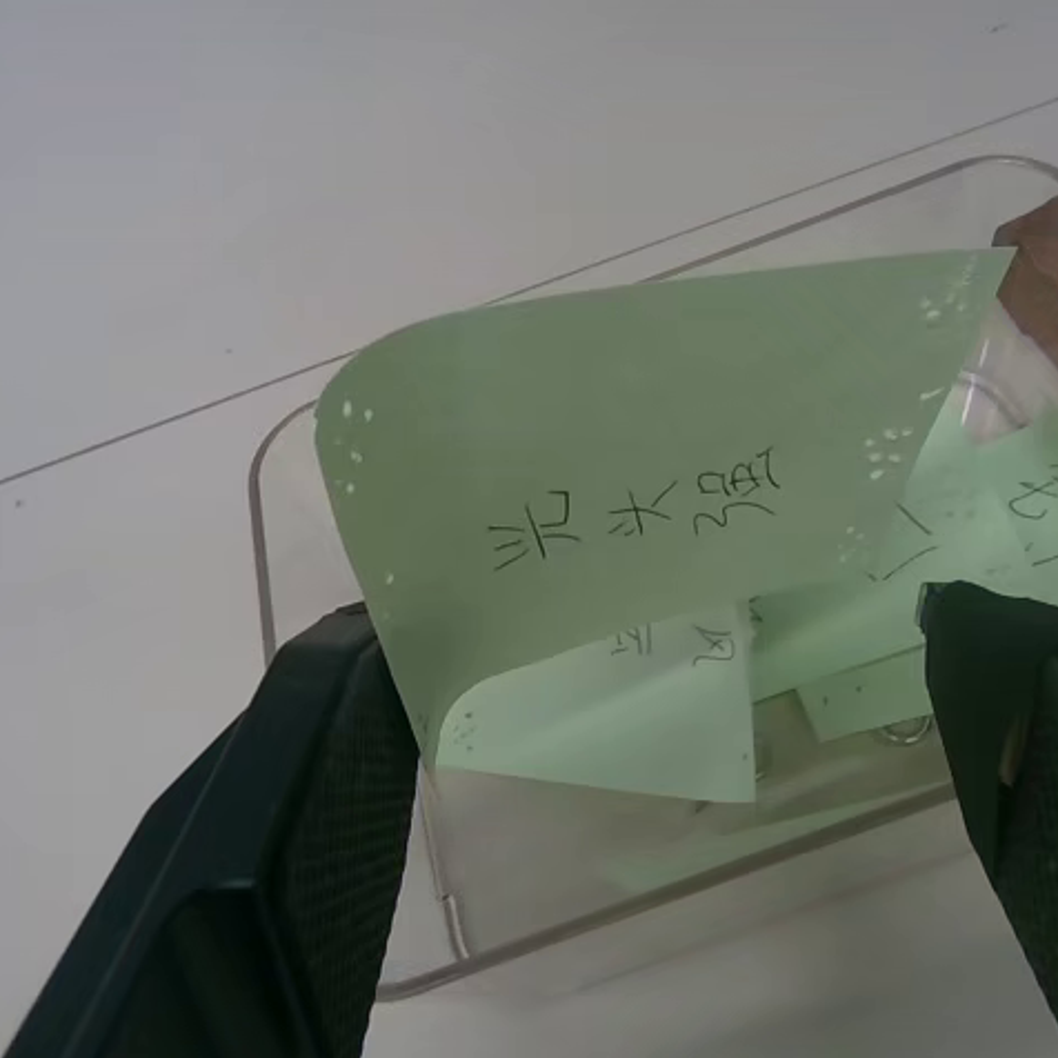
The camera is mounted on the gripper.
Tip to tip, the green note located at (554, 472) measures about 2.9 inches.
